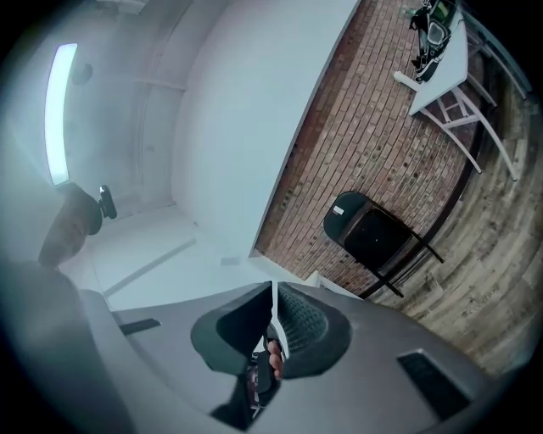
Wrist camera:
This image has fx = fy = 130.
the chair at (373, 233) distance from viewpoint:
0.797 metres
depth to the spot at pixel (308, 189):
1.018 metres
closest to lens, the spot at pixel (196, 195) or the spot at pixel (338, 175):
the spot at pixel (338, 175)
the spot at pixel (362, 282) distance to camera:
1.070 metres
